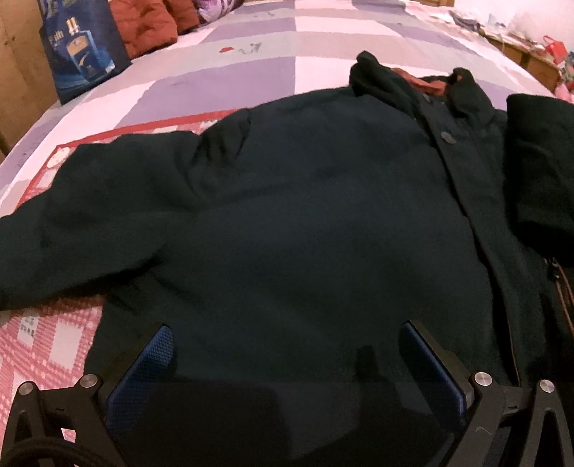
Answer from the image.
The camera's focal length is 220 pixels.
Between the checked bedspread located at (x=222, y=79) and the point at (x=268, y=186), the one that comes first in depth is the point at (x=268, y=186).
The estimated depth of the dark jacket located at (x=287, y=215) from the camera is 14.2 centimetres.
The point at (x=361, y=129) appears at a camera distance of 17.5 centimetres.
Of the pair the point at (x=415, y=315) and the point at (x=140, y=350), the one farther out is the point at (x=415, y=315).
Checking the point at (x=421, y=166) against the point at (x=258, y=293), the one with less depth is the point at (x=258, y=293).
Taking depth into account, the point at (x=361, y=129) and the dark jacket located at (x=287, y=215) are 10.8 centimetres apart.
